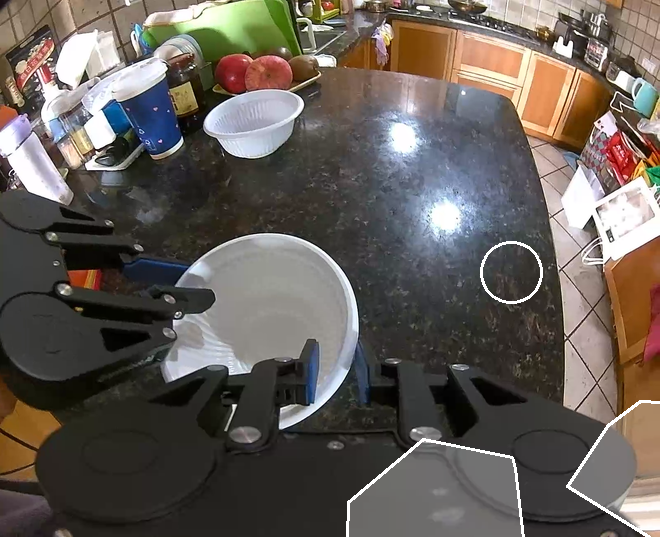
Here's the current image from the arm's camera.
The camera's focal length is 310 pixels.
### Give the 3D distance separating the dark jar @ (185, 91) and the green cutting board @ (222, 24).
They're about 0.304 m apart.

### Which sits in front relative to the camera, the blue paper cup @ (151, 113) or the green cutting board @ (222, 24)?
Pretty sure it's the blue paper cup.

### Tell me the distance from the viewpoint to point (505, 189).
The camera is 0.344 m from point (505, 189).

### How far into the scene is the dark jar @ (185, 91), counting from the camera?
0.396 m, roughly.

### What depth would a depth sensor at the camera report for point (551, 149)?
Roughly 2.161 m from the viewpoint.

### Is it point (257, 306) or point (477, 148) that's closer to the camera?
Point (257, 306) is the nearer one.

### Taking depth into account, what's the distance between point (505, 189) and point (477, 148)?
0.091 m

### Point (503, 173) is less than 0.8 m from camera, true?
yes

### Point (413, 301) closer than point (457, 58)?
yes

